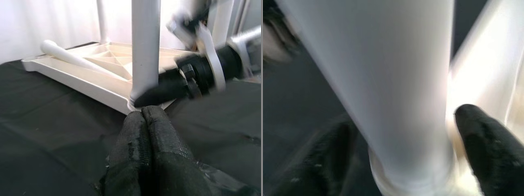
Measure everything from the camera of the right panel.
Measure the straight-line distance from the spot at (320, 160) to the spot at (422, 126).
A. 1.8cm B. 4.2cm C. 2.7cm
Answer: B. 4.2cm
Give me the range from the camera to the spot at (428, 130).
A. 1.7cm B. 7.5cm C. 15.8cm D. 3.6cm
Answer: B. 7.5cm
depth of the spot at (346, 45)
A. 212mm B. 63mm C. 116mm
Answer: B. 63mm
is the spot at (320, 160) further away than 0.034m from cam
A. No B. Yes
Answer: B. Yes
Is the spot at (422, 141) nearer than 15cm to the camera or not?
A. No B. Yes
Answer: B. Yes
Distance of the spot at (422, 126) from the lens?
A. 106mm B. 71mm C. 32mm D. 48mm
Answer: B. 71mm
